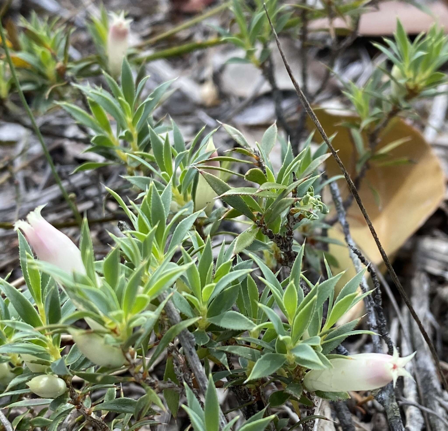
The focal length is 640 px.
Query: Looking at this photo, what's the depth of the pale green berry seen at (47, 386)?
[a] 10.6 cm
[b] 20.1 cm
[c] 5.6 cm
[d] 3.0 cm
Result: a
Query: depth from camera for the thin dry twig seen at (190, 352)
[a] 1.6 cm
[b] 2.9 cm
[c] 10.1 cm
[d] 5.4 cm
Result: c
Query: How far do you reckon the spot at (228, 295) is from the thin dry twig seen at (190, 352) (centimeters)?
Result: 1.2 cm.
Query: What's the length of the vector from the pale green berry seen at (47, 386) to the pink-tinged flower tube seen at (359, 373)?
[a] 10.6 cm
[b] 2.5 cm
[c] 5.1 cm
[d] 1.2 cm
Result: c
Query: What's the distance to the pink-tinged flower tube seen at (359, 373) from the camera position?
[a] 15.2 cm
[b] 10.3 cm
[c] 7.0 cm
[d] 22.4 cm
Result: b
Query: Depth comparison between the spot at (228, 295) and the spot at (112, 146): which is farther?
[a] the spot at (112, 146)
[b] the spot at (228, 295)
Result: a
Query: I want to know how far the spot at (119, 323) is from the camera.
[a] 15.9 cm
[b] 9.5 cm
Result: b
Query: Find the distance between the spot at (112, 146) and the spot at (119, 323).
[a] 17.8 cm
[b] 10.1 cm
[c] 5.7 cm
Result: c
